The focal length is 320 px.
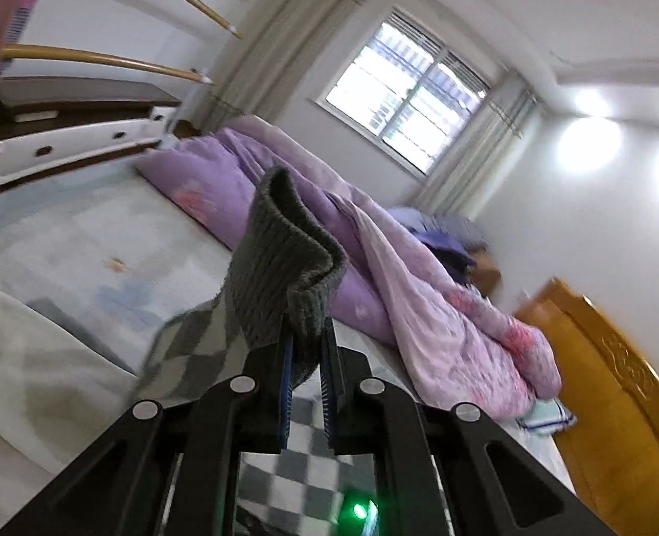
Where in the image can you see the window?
(414, 90)

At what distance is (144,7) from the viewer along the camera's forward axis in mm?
1058

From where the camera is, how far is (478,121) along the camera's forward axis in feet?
8.55

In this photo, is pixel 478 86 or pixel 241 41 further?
pixel 478 86

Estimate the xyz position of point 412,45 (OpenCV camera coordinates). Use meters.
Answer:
(0.898, -2.223, 2.496)

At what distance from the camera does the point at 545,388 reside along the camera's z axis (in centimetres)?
88.7

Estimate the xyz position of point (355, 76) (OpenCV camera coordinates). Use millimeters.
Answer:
(286, -1874, 2648)

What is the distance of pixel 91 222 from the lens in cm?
42.1

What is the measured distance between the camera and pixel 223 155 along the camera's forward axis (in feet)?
2.59

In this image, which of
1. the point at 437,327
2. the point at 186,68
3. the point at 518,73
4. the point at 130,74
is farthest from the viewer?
the point at 518,73

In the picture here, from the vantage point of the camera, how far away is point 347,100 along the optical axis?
2.76 meters

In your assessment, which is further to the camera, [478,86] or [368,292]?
[478,86]

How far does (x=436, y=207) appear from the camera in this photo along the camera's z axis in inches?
115.54

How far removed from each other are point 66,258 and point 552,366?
135.9 centimetres

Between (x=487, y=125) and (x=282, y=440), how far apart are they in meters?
3.33

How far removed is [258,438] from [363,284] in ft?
2.49

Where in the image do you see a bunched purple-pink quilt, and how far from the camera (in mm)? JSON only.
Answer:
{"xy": [409, 284], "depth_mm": 819}

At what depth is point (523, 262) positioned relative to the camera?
6.984 feet

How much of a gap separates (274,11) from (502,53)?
7.506 ft
